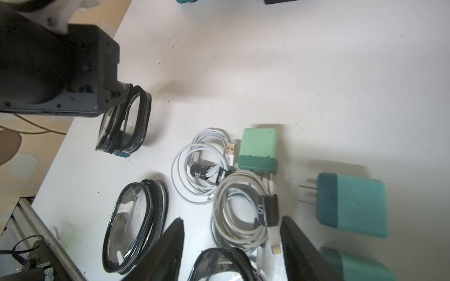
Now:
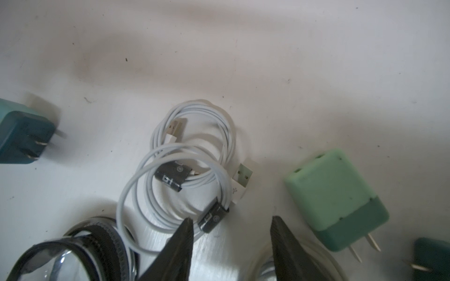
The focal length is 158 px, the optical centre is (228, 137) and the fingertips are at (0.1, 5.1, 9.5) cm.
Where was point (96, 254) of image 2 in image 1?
[150, 192]
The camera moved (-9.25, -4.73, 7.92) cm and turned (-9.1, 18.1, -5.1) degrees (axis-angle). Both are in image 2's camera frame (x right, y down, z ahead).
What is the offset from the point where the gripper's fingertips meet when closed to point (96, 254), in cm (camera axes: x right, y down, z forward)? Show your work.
Match in image 1: (150, 192)
Lens distortion: small
Without the rotation = (150, 192) rotated by (9.1, -18.1, 5.1) degrees = (74, 164)
Disparity in y = 164 - 254 = -90 px
Pixels from centre = 164 - 137 = 27 px
Depth = (focal length · move down - pixels from centre · move ahead) / disparity = (158 · (-4.73) - 27 · 7.92) / (-90) = (-747.34 - 213.84) / (-90) = -961.18 / (-90) = 10.7 cm
Right of the camera ≈ -9.0 cm
Down from the camera ≈ 7.4 cm
From the fingertips = (right, down, depth) - fingertips = (-9.0, 7.4, 10.7) - (0.1, 5.1, 9.5) = (-9.1, 2.3, 1.2) cm
Between the fingers? no
